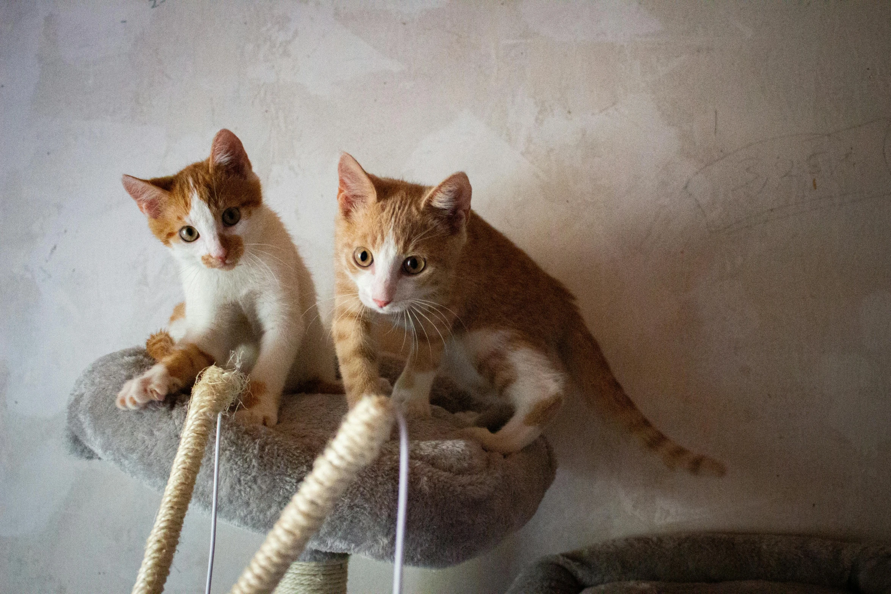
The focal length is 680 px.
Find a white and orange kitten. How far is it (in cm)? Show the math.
Location: (464, 312)
Edges: (339, 215), (721, 472)
Size in pixels = sqrt((721 - 339)^2 + (472 - 215)^2) = 460 px
Actual size ≈ 37.3 cm
Distance = focal length * actual size / size in pixels = 680 * 37.3 / 460 = 55.1 cm
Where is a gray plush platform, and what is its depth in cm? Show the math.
Location: (289, 452)
Edges: (68, 419), (535, 508)
Size in pixels = sqrt((535 - 68)^2 + (508 - 419)^2) = 475 px
Actual size ≈ 31.5 cm
Distance = focal length * actual size / size in pixels = 680 * 31.5 / 475 = 45.1 cm
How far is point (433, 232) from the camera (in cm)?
51.8
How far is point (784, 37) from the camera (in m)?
0.619
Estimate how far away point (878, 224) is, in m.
0.601
